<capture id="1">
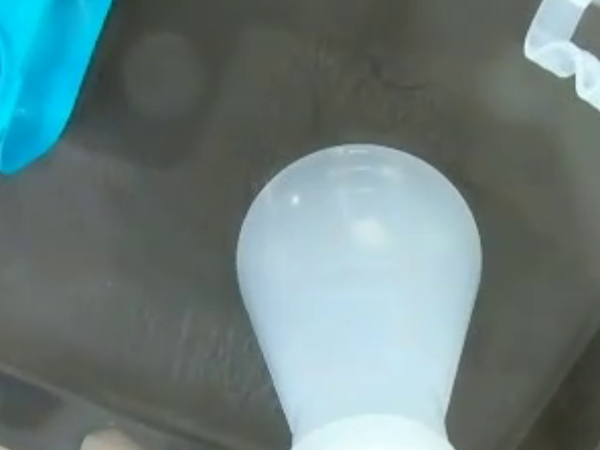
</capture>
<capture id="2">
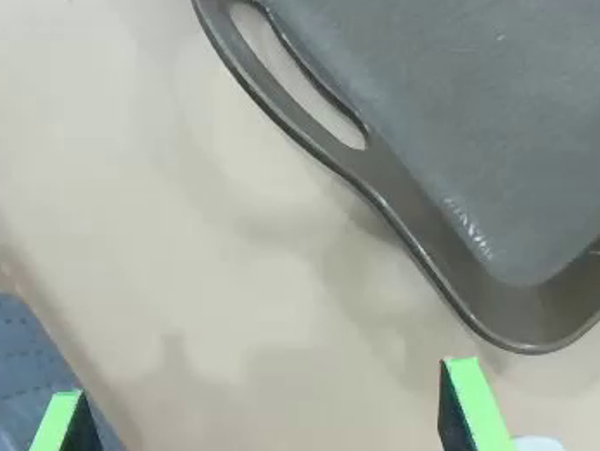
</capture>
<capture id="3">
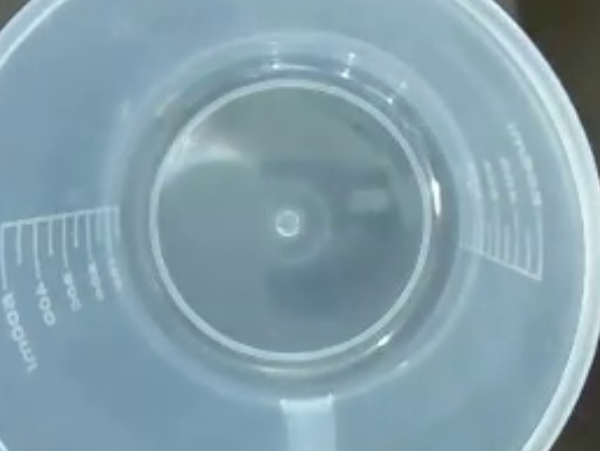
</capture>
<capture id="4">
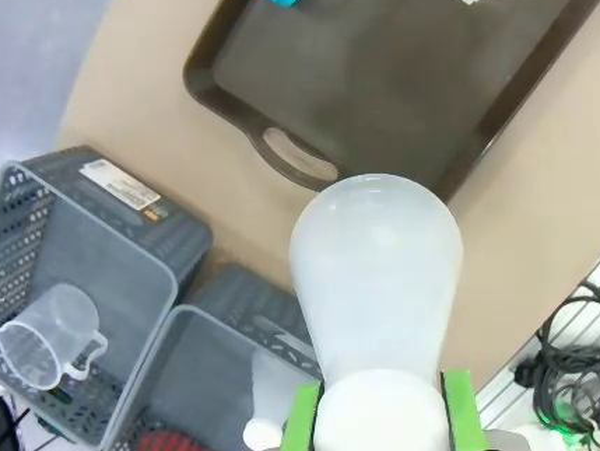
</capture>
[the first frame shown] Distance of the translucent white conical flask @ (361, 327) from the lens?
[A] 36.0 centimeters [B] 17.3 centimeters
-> [B]
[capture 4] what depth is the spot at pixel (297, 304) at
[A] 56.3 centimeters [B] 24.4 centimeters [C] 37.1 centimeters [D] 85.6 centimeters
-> [A]
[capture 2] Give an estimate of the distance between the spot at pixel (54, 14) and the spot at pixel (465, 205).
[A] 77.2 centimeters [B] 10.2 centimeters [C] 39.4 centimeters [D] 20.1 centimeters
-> [D]
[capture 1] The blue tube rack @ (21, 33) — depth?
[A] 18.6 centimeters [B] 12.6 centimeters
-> [A]
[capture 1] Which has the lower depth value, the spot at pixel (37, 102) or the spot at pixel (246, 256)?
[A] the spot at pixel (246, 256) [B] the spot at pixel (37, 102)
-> [B]
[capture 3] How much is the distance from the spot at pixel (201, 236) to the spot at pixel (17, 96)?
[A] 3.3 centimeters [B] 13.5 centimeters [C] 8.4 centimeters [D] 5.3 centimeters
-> [C]
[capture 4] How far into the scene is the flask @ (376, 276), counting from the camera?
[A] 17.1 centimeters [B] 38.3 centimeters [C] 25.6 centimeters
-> [A]
